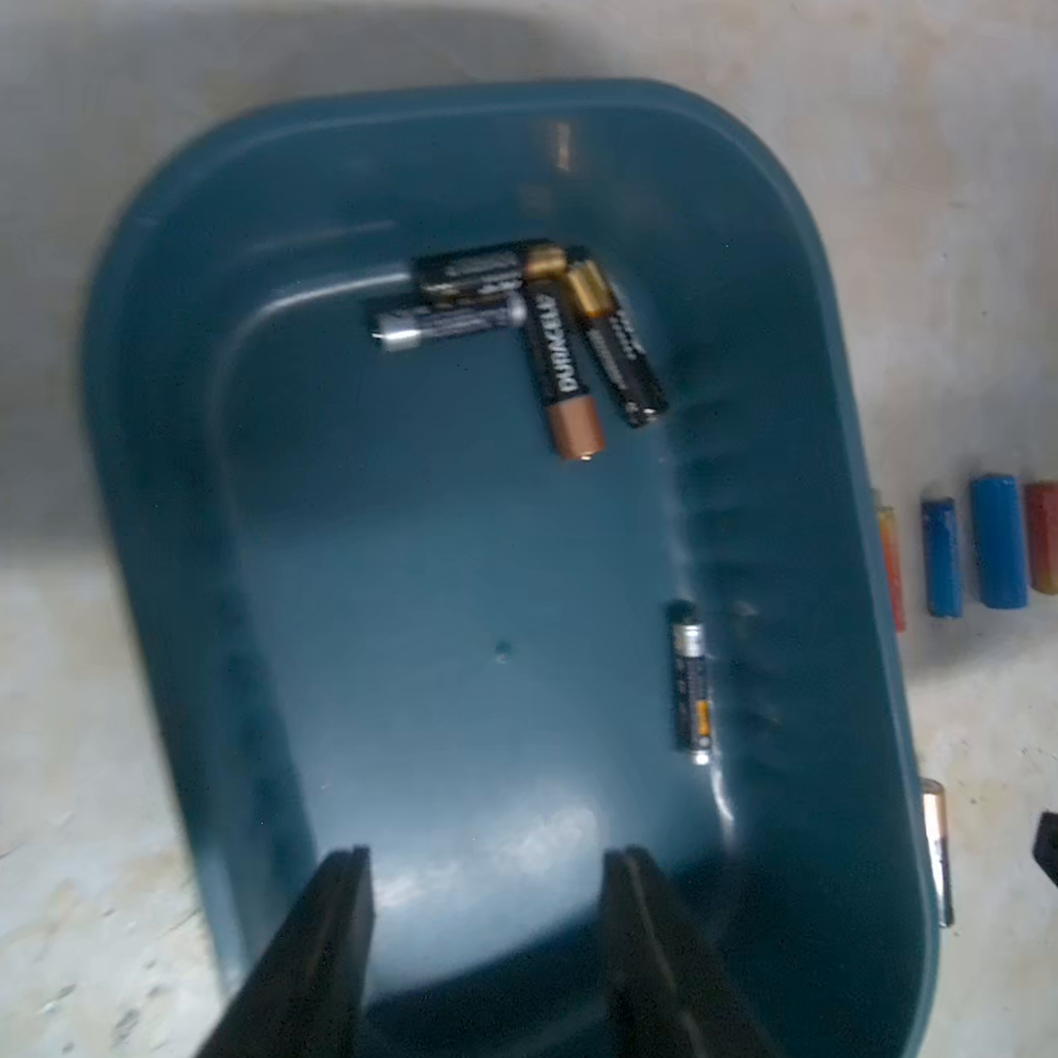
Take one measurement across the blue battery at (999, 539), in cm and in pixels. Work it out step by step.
Actual span ≈ 4.9 cm
Edge pixels: (993, 473), (1006, 609)
Apparent span = √((1006 − 993)² + (609 − 473)²) = 137 px
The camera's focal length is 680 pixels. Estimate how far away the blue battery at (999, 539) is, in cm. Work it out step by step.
Depth = focal length × actual span ÷ apparent span = 680 × 4.9 ÷ 137 = 24.3 cm
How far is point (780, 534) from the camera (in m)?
0.19
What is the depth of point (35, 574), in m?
0.17
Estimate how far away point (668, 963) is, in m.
0.07
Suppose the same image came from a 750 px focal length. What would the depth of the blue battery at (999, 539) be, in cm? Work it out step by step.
Depth = focal length × actual span ÷ apparent span = 750 × 4.9 ÷ 137 = 26.8 cm
